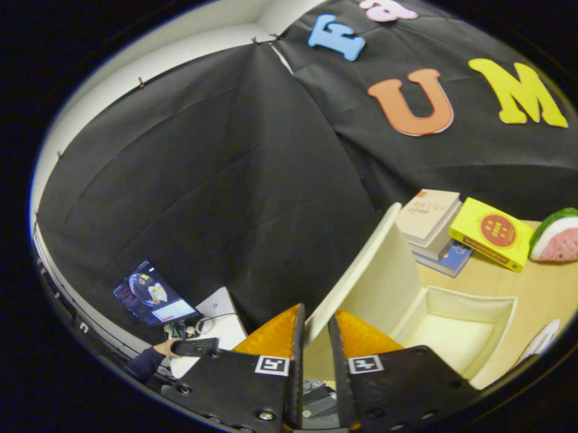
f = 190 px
Q1. Let me know the depth of the storage box @ column 458, row 328. In mm, please.
A1. 213 millimetres.

Q2. If I'm looking through this camera, how far away is point column 266, row 224 in mm?
A2. 851 millimetres.

Q3. From the camera's point of view, which is nearer: point column 185, row 201 or point column 425, row 136?
A3. Point column 425, row 136.

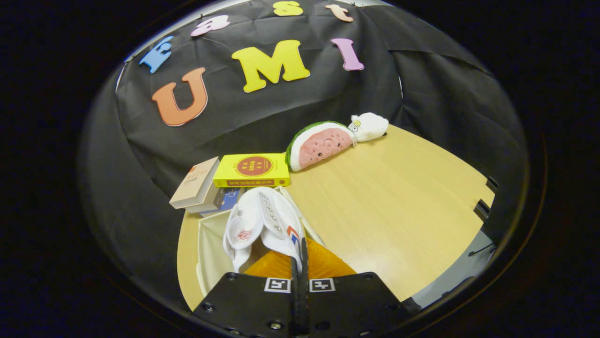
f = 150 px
Q4. Let me know the depth of point column 351, row 130. In mm, please.
A4. 640 millimetres.

Q5. If I'm looking through this camera, how far away is the table @ column 398, row 211 in mm?
A5. 319 millimetres.

Q6. From the camera's point of view, which is nearer: point column 315, row 280 or point column 313, row 112?
A6. Point column 315, row 280.

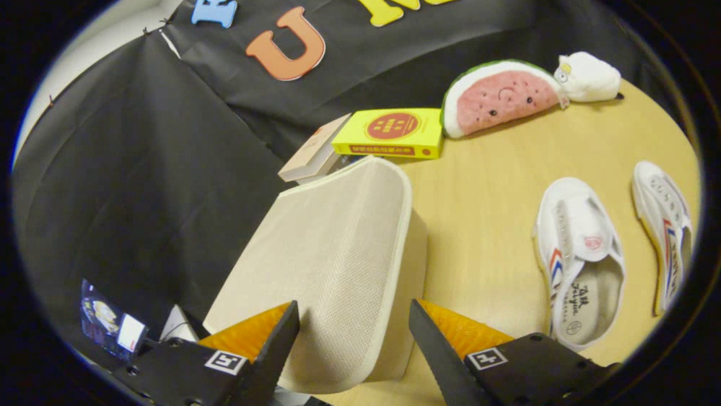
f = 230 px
Q7. Let me know the depth of the pale flat box @ column 312, row 154. In mm, please.
A7. 579 millimetres.

Q8. If I'm looking through this camera, how far away is the watermelon-slice plush @ column 504, row 97 in mm?
A8. 353 millimetres.

Q9. From the camera's point of view, which is nearer: the yellow carton @ column 390, row 132 or the bench @ column 489, row 226?
A9. The bench.

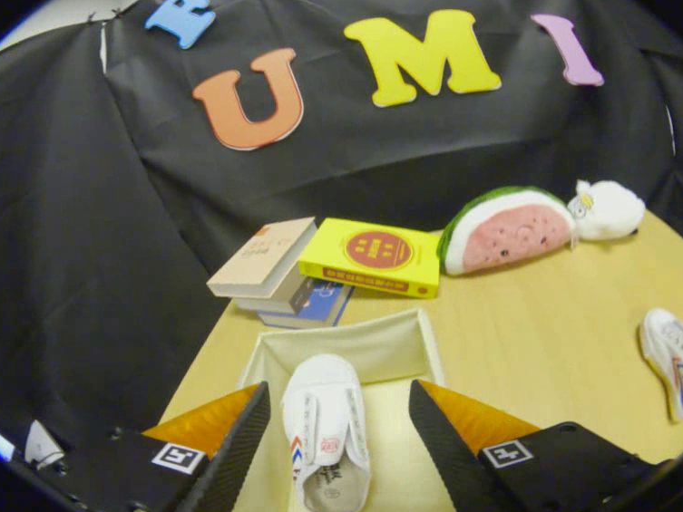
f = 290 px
Q10. Let me know the depth of point column 482, row 419. In mm, please.
A10. 92 millimetres.

Q11. If I'm looking through this camera, how far away is point column 223, row 107 in mm?
A11. 675 millimetres.

Q12. From the camera's point of view, which is nearer: point column 487, row 345 or point column 219, row 152?
A12. Point column 487, row 345.

